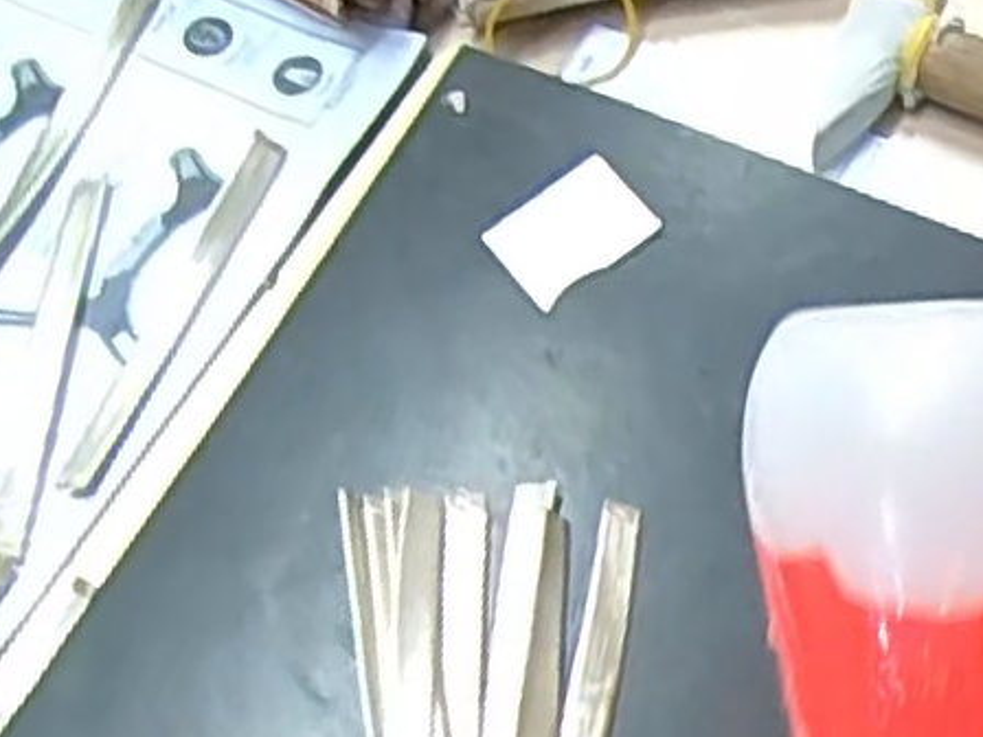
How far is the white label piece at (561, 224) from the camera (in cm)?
40.5
